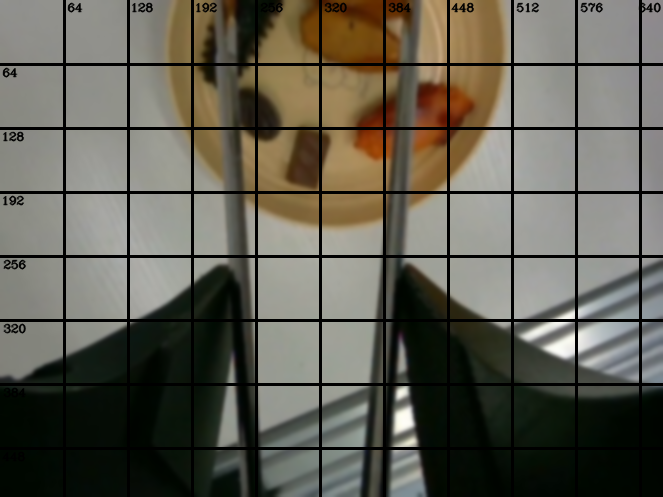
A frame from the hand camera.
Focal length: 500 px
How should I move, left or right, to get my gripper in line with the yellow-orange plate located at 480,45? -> right
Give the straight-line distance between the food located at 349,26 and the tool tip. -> about 186 mm
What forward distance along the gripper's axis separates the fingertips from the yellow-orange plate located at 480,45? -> about 194 mm
